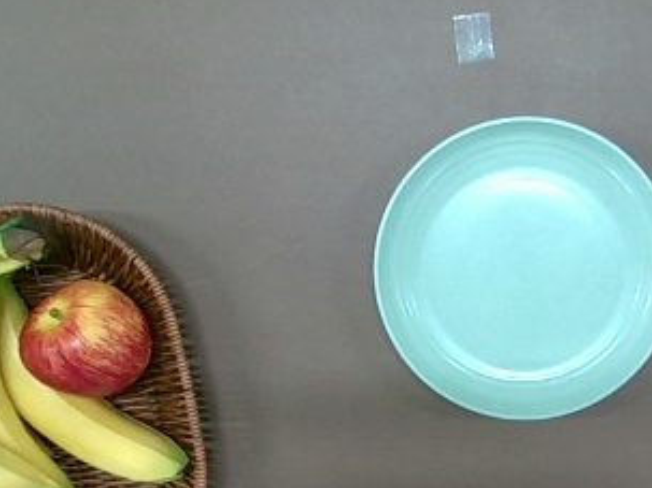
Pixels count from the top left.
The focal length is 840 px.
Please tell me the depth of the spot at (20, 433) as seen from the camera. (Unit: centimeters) approximately 56.9 centimeters
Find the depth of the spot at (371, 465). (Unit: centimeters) approximately 58.1 centimeters
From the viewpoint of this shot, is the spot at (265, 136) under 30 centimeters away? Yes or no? no
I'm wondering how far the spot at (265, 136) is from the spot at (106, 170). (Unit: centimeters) approximately 11.3 centimeters
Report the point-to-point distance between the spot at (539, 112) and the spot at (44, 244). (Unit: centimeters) approximately 32.5 centimeters
